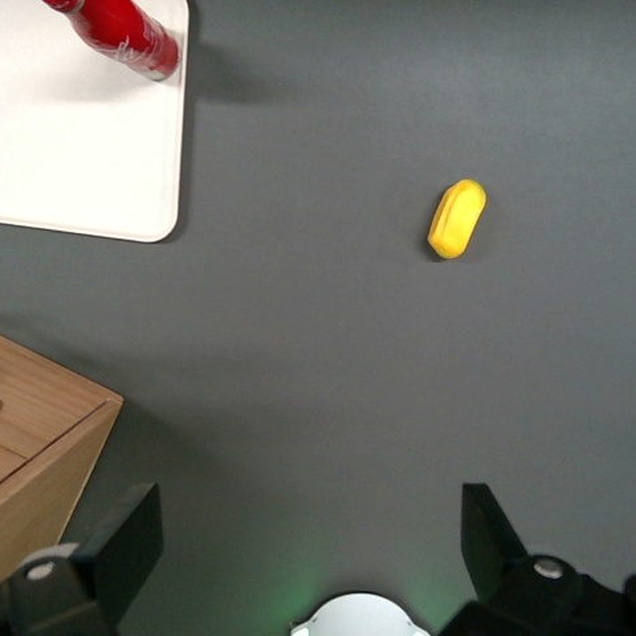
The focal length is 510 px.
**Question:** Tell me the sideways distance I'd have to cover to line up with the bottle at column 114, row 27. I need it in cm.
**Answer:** 17.3 centimeters left

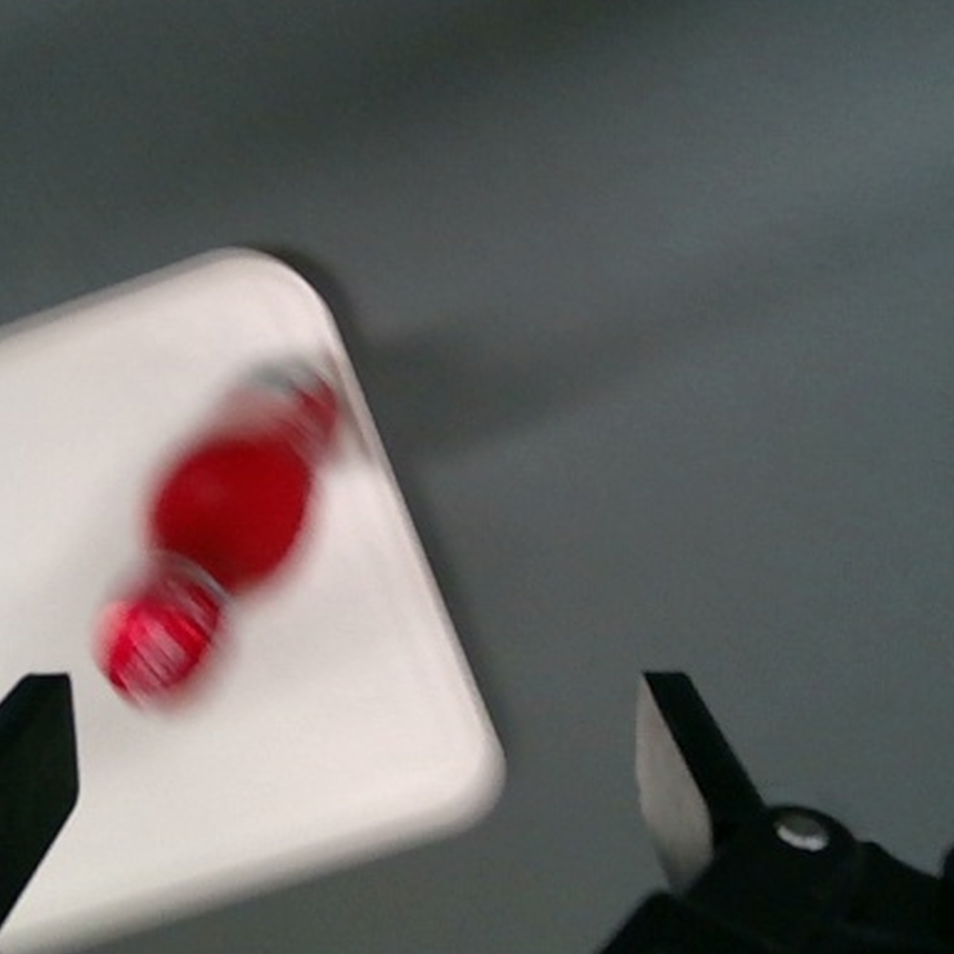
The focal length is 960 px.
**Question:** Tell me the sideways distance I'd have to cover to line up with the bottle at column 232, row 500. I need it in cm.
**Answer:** 4.1 centimeters left

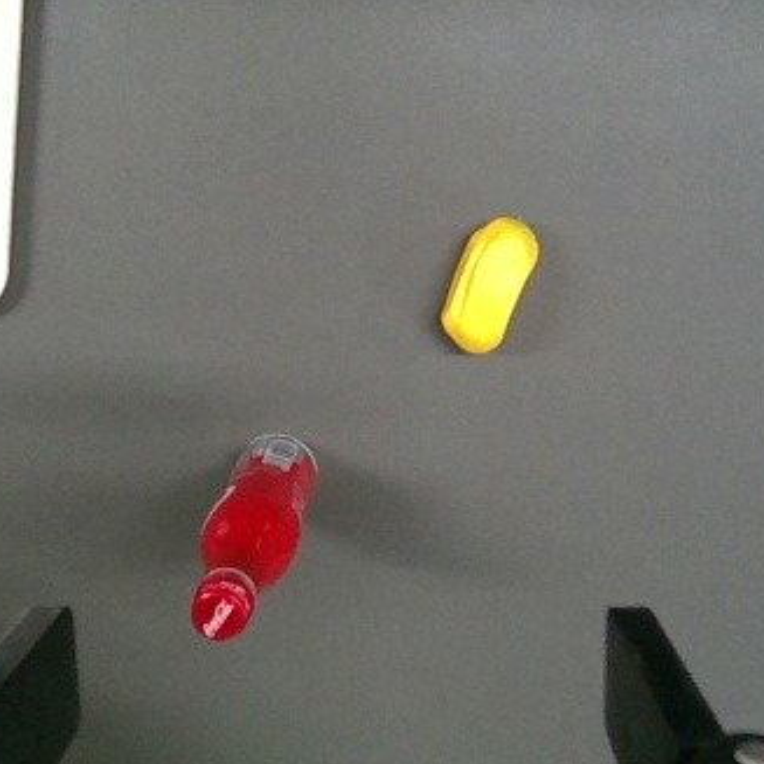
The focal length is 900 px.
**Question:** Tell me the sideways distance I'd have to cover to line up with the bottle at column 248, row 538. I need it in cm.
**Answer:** 6.2 centimeters left

